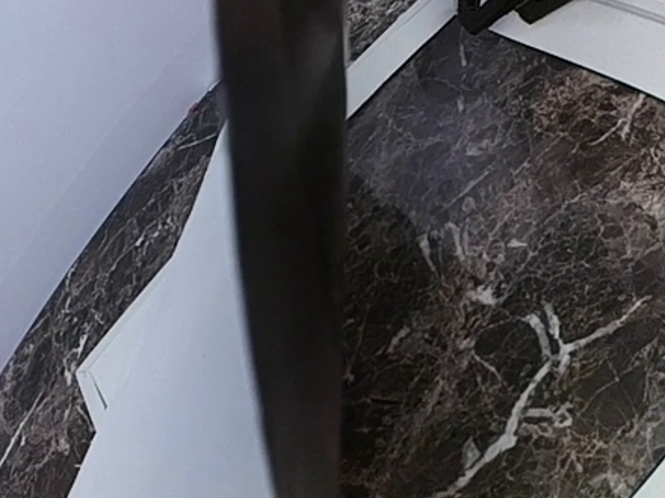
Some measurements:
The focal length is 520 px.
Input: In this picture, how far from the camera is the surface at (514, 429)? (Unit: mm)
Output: 204 mm
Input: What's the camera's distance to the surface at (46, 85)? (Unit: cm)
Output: 38.1 cm
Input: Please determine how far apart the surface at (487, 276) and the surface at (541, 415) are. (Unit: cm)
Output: 7.3 cm
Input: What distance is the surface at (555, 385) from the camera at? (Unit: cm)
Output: 20.4 cm
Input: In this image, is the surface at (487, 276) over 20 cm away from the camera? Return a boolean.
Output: True
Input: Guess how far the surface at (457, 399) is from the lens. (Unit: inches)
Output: 8.8 in
